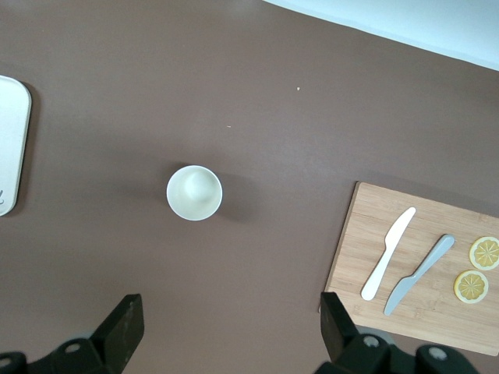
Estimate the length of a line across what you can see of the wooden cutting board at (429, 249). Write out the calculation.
Real size ≈ 23.5 cm
Opposite edges: (408, 335), (442, 203)
Size in the image = √((442 - 408)² + (335 - 203)²) = 136 px
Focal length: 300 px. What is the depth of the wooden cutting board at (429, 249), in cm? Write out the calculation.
Depth = focal length · real size / size in the image = 300 · 23.5 / 136 = 51.8 cm
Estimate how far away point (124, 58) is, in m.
0.468
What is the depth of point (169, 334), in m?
0.520
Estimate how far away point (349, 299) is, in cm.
50.9
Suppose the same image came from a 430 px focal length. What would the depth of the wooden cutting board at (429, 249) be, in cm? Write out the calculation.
Depth = focal length · real size / size in the image = 430 · 23.5 / 136 = 74.3 cm
